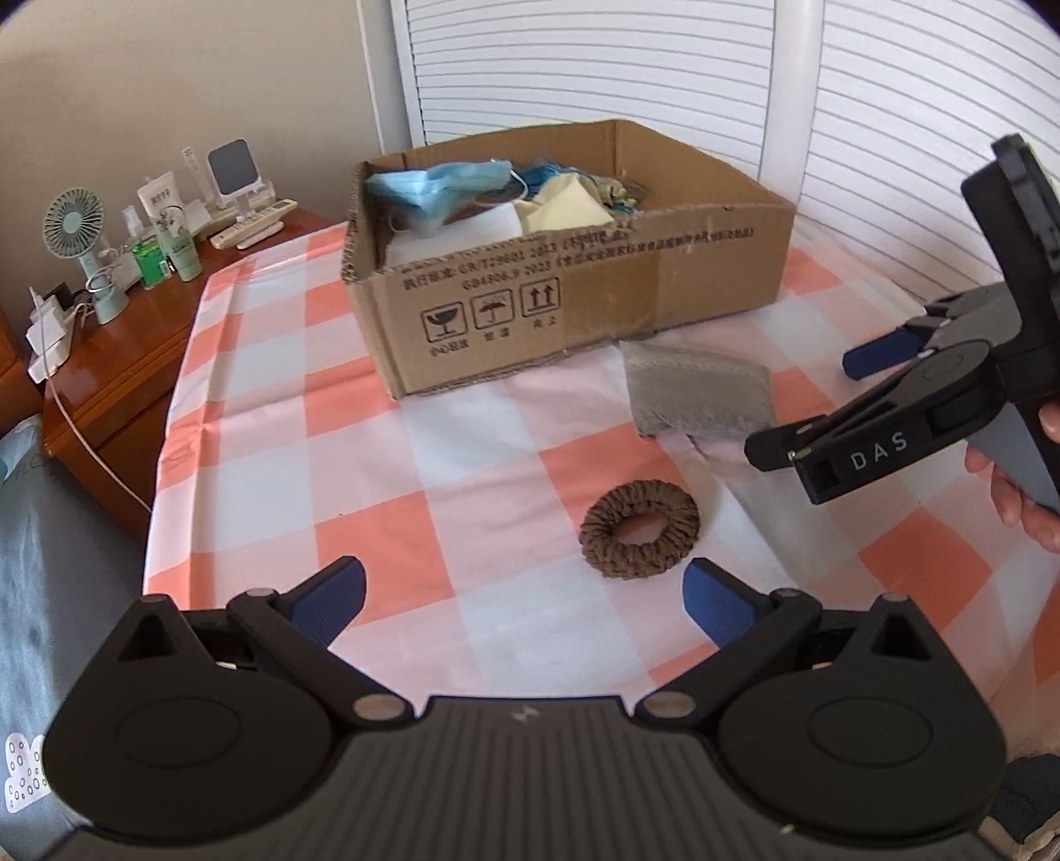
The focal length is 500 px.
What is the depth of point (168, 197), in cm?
45.5
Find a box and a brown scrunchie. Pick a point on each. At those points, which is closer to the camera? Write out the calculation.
Box: pixel (704, 249), depth: about 24.0 cm
Brown scrunchie: pixel (613, 557), depth: about 18.8 cm
Depths: 18.8 < 24.0
Answer: brown scrunchie
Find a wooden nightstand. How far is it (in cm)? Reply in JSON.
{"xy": [116, 384], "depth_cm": 41.3}
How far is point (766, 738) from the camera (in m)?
0.049
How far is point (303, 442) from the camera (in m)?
0.249
